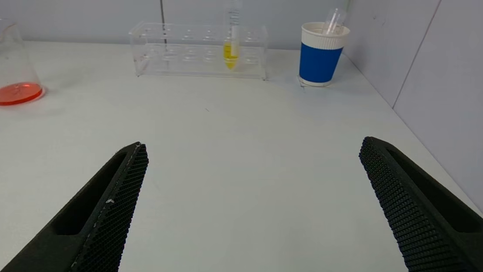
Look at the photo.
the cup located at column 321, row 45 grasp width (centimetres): 6.4
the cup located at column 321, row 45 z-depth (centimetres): 44.9
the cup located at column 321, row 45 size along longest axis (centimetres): 10.8
